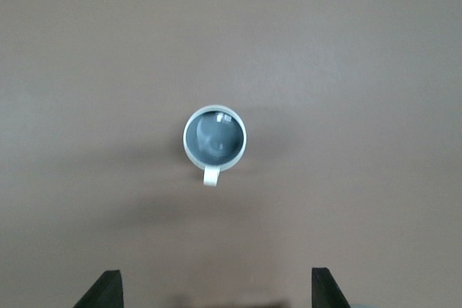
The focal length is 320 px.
> need to line the fingers up with the cup at (215, 137), which way, left or right?
Left
> Range to the cup at (215, 137)? [cm]
48.8 centimetres
> Teleop check: in the wrist view, should I jog up or down to line up with the cup at (215, 137), and how far? [cm]
Up 5.2 centimetres
